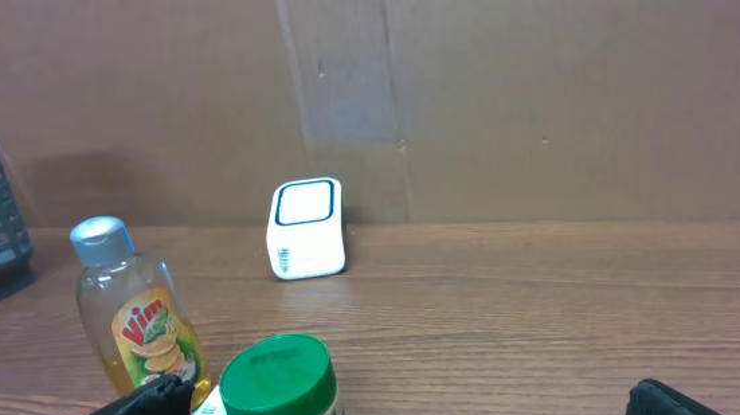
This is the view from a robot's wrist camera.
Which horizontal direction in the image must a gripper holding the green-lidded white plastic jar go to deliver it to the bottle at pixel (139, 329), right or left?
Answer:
left
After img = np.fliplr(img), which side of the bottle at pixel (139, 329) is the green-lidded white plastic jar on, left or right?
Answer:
left
